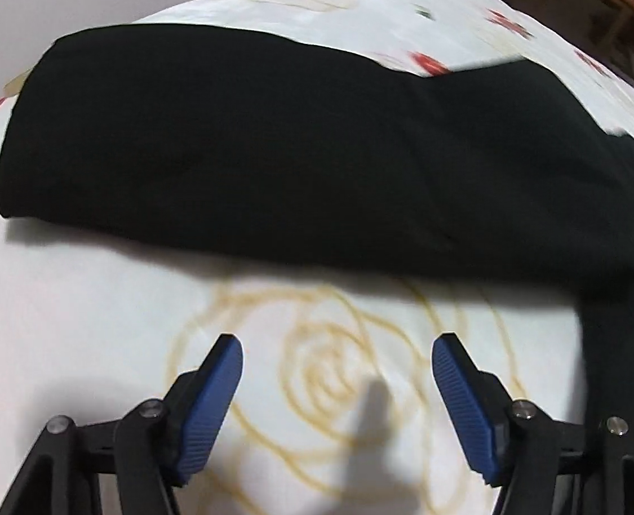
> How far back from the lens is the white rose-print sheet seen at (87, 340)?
4.6 in
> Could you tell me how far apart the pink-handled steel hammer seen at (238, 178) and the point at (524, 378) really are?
no pink-handled steel hammer in this image
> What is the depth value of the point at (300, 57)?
6.7 in
